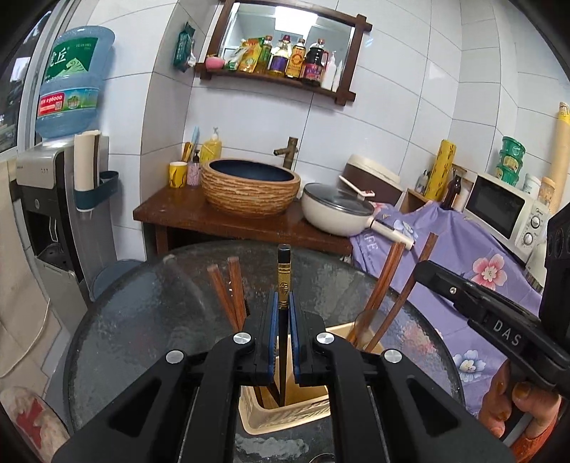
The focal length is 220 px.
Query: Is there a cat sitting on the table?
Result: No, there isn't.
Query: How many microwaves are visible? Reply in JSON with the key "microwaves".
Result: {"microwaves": 1}
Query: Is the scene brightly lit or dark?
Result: Brightly lit.
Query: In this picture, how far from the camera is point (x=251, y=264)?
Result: approximately 54.2 centimetres
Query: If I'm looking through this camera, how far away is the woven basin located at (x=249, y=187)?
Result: approximately 66.5 centimetres
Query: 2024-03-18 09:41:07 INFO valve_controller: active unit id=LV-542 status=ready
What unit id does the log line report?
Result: The log line reports the unit id LV-542.
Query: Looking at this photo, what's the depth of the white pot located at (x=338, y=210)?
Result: approximately 70.6 centimetres
